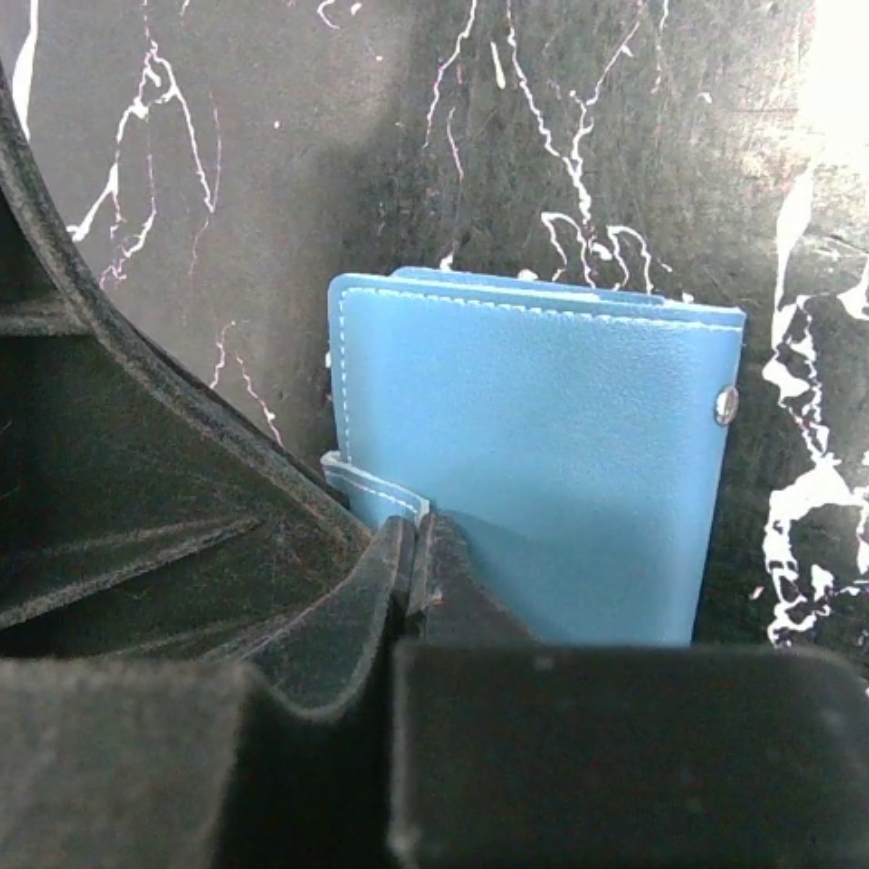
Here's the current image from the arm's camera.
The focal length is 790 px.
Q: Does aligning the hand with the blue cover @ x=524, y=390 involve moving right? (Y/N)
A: Y
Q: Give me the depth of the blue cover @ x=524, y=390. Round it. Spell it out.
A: fourteen centimetres
